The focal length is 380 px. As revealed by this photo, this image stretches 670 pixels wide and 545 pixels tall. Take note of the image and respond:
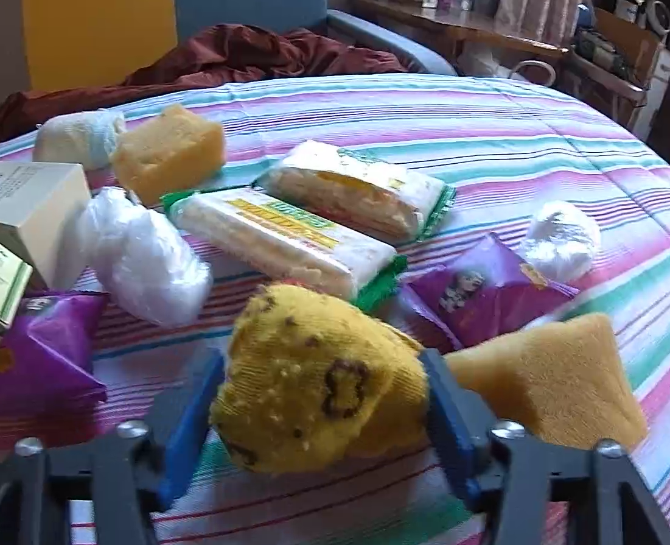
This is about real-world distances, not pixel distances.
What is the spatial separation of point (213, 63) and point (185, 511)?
1.689 feet

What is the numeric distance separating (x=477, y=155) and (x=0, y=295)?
12.35 inches

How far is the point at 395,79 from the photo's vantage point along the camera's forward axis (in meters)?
0.39

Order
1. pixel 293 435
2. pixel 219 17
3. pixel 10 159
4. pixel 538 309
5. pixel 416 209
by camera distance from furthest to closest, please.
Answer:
pixel 219 17 > pixel 10 159 > pixel 416 209 > pixel 538 309 > pixel 293 435

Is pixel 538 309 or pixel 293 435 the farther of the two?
pixel 538 309

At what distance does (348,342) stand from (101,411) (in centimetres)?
10.0

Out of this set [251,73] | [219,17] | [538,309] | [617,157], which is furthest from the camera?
[219,17]

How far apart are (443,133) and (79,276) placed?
29.3 centimetres

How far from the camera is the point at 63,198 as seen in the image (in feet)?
0.45

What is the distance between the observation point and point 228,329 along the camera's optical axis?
0.488ft

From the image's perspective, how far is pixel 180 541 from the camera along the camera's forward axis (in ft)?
0.29

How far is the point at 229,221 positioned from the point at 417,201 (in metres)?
0.10

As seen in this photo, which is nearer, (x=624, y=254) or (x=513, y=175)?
(x=624, y=254)

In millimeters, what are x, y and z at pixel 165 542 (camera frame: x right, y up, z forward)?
(-52, -86, 87)

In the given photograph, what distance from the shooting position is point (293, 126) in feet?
0.94

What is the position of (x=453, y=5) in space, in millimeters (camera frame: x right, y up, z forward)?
(411, 885, 979)

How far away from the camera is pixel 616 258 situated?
20.4 cm

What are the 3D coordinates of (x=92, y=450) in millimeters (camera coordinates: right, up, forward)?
(-51, -39, 62)

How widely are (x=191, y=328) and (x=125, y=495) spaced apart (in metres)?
0.10

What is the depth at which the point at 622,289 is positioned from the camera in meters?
0.18

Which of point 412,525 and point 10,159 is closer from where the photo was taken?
point 412,525

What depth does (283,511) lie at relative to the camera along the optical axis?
10.0cm

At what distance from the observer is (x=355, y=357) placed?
0.09 metres
